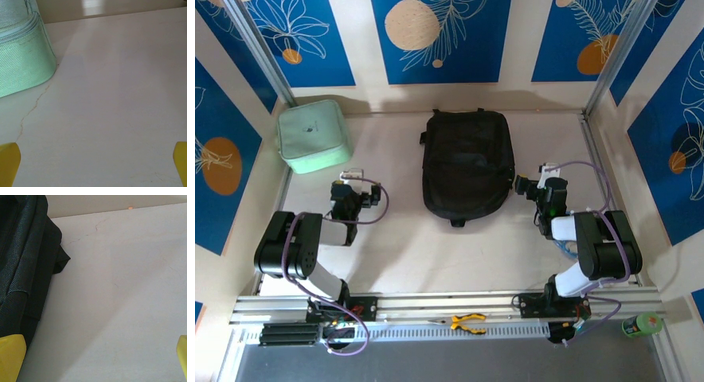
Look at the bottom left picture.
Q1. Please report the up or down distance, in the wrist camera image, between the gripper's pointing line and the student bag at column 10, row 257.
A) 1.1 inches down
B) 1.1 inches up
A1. B

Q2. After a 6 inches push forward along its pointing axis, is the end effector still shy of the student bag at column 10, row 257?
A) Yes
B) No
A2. B

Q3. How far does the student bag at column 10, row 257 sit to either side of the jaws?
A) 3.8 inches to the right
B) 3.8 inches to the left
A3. B

